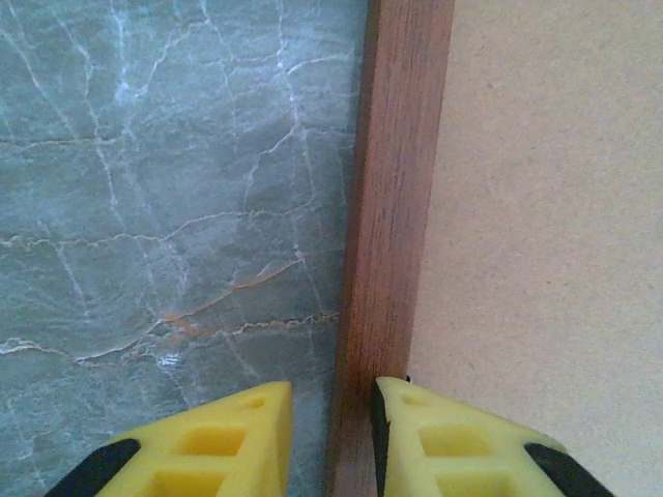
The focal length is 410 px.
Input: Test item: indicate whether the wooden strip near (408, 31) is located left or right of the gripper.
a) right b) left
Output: a
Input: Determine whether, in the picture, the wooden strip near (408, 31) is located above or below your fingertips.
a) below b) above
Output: b
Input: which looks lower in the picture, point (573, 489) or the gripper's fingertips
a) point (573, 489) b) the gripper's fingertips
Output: a
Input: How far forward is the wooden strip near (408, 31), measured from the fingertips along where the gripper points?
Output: 25 mm
